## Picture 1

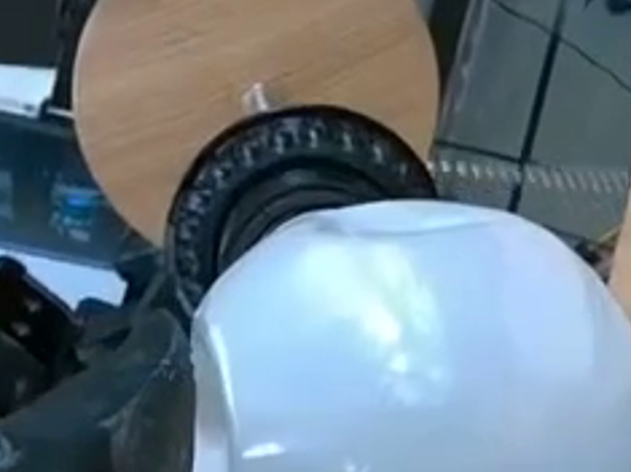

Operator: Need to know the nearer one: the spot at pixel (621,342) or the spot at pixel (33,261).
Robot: the spot at pixel (621,342)
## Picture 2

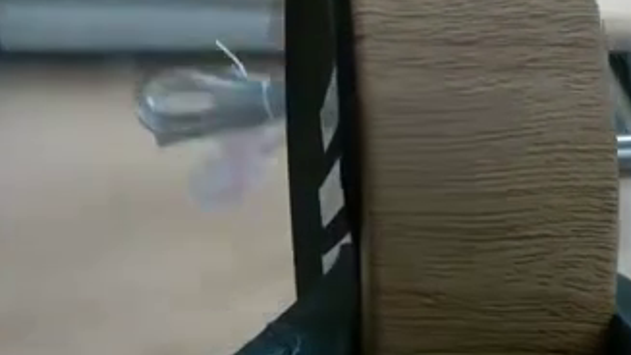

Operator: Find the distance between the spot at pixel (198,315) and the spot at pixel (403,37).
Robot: 39 cm
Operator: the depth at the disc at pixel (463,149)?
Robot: 8 cm
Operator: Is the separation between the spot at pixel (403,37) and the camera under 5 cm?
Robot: no
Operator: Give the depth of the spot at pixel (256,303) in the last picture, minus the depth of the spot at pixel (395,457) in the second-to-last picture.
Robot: 37 cm
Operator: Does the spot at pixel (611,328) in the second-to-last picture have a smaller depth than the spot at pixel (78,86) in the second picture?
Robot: yes
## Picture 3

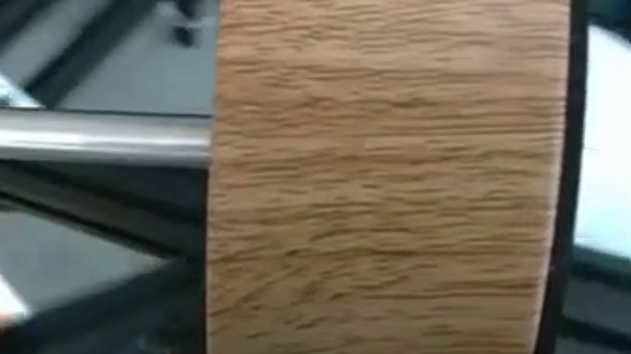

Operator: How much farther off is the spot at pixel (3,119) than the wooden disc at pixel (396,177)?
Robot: 7 cm
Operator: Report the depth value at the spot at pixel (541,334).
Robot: 6 cm
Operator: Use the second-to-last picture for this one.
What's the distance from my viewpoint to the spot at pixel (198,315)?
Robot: 45 cm
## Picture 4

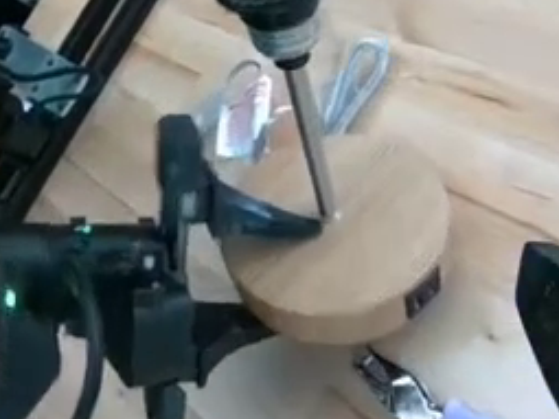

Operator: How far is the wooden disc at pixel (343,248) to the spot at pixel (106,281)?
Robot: 15 cm
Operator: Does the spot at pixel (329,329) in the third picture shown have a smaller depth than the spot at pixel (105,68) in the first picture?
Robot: yes
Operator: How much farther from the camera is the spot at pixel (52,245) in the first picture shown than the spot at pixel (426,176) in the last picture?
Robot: 71 cm
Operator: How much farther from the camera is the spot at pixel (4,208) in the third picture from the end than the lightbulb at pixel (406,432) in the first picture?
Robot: 33 cm
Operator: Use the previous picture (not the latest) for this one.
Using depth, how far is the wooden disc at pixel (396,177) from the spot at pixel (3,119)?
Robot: 10 cm
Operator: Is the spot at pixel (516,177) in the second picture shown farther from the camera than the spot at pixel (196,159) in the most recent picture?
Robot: no
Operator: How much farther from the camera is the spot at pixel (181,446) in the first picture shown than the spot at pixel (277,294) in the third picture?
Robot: 4 cm
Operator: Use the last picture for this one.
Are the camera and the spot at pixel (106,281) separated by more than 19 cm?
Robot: yes
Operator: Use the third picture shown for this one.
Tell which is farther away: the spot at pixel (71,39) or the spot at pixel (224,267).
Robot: the spot at pixel (71,39)
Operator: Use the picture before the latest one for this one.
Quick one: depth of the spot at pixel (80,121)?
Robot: 13 cm
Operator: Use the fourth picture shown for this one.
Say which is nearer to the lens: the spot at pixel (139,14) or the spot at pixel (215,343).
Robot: the spot at pixel (215,343)
